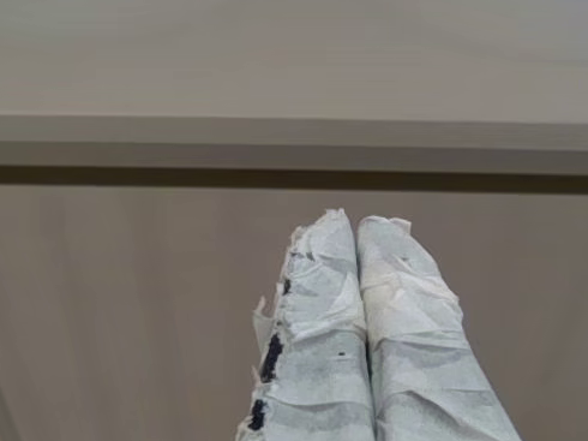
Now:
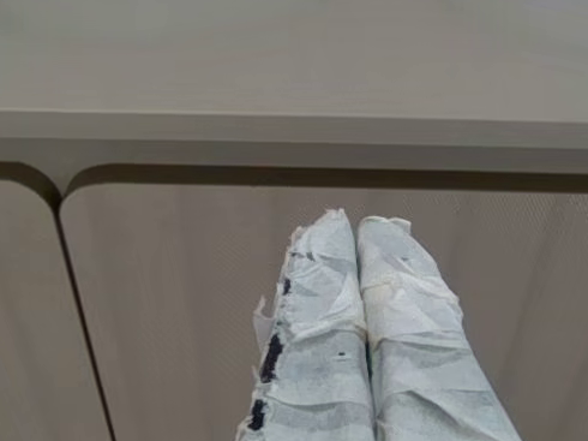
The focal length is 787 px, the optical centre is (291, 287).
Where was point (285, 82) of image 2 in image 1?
[147, 82]
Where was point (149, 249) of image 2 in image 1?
[22, 249]
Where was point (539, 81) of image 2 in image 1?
[403, 80]
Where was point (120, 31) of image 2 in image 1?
out of view
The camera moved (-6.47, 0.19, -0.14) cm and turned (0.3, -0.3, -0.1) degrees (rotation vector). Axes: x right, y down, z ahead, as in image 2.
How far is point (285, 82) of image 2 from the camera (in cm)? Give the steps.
Same point in image 1: (147, 82)
Lens distortion: small
Without the rotation = (147, 82) rotated by (-0.3, 0.3, 0.1) degrees = (152, 86)
Disparity in x = 152 - 285 = -133 px
Pixels from centre = 152 - 291 = -139 px
Depth = (focal length × move right - pixels from centre × move ahead) / disparity = (787 × (-6.47) - (-139) × (-0.14)) / (-133) = (-5091.89 - 19.46) / (-133) = -5111.35 / (-133) = 38.4 cm
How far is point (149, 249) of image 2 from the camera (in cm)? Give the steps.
Same point in image 1: (22, 249)
Lens distortion: small
Without the rotation = (22, 249) rotated by (-0.3, 0.3, 0.1) degrees = (27, 253)
Disparity in x = 27 - 149 = -122 px
Pixels from centre = 27 - 291 = -264 px
Depth = (focal length × move right - pixels from centre × move ahead) / disparity = (787 × (-6.47) - (-264) × (-0.14)) / (-122) = (-5091.89 - 36.96) / (-122) = -5128.85 / (-122) = 42.0 cm
